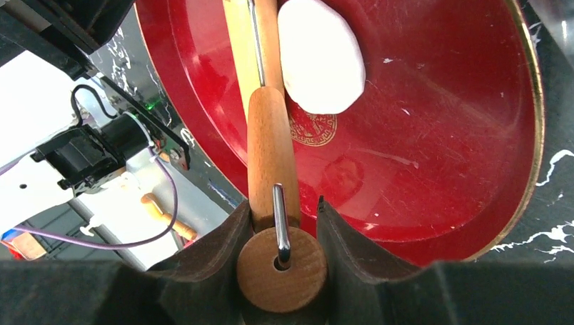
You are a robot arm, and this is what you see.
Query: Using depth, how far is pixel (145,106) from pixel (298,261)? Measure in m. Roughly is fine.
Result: about 0.44 meters
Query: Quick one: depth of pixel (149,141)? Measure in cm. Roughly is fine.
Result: about 49 centimeters
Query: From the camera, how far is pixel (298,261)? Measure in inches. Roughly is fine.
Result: about 4 inches
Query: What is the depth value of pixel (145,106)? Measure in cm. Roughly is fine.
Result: about 46 centimeters
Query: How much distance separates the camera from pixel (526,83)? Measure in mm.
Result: about 130 millimeters
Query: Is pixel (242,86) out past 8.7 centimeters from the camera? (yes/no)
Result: yes
